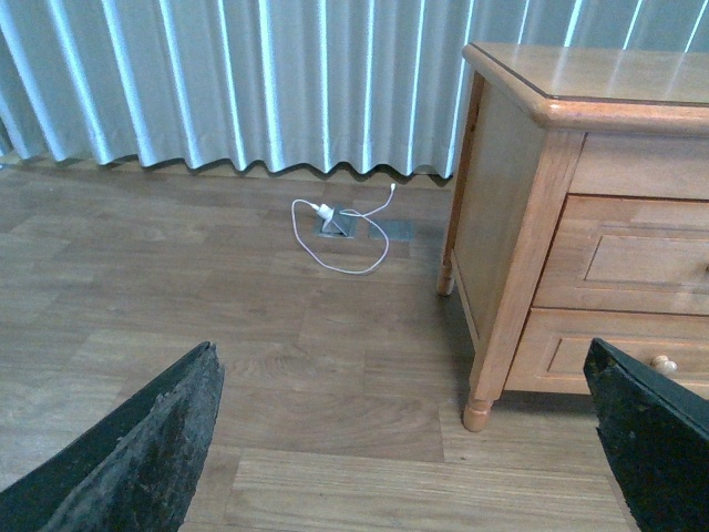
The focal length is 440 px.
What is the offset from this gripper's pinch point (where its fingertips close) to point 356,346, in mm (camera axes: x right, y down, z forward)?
(-5, 125, 778)

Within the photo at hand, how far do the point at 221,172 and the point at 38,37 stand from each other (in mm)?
645

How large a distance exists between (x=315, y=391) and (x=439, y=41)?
1093 millimetres

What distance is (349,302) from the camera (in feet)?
3.26

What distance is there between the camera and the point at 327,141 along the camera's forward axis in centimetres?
147.6

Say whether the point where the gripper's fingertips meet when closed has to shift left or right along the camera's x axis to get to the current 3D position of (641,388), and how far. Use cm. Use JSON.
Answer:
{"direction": "right", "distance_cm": 4.5}

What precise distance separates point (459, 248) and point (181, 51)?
3.504 ft

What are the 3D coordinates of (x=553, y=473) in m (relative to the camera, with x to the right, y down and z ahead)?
(0.296, 0.300, 0.652)

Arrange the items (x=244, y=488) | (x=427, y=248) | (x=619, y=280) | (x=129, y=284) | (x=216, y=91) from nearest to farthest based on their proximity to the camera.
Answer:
(x=619, y=280) < (x=244, y=488) < (x=129, y=284) < (x=427, y=248) < (x=216, y=91)

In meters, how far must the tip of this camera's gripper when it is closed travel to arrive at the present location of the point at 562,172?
0.41

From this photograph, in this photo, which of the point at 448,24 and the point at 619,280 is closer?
the point at 619,280

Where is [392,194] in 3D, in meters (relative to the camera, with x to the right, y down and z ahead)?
(0.128, -0.260, 1.481)

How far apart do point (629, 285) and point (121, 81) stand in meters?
1.49

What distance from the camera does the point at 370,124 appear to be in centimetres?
144.6

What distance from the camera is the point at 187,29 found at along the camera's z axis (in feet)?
4.25

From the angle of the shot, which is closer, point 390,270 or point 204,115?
point 390,270

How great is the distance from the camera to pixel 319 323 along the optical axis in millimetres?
934

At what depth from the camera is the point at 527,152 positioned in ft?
1.52

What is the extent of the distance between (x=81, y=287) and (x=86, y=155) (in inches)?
30.81

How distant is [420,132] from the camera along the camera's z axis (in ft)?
4.85

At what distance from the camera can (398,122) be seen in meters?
1.46

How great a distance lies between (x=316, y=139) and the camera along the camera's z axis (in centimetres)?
148.2

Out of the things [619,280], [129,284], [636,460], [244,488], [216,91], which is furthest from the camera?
[216,91]

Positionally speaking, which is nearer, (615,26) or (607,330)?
(607,330)

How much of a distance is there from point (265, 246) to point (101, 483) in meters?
1.14

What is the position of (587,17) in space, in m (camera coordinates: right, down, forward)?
(0.652, -0.713, 1.224)

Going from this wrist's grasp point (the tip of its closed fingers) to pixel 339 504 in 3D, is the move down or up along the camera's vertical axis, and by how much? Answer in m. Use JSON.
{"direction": "down", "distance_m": 0.301}
